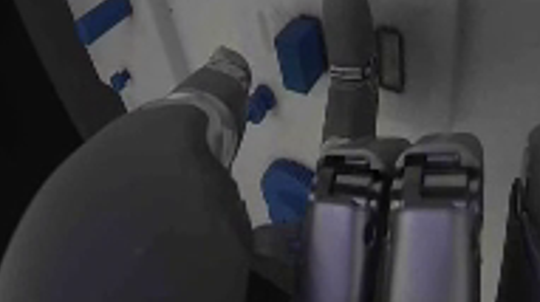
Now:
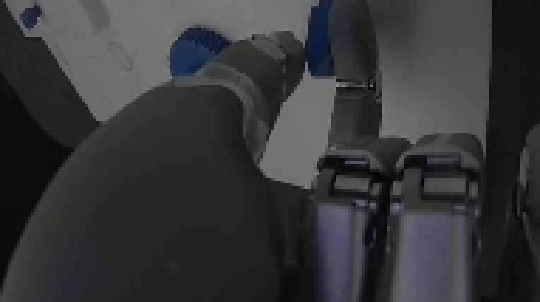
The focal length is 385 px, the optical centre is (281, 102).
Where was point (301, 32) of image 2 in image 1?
hidden
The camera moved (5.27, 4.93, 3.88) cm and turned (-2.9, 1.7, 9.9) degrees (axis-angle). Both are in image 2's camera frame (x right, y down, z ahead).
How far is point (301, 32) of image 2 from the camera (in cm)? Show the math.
In image 1: hidden, so can't triangulate
Depth ~ 16.8 cm
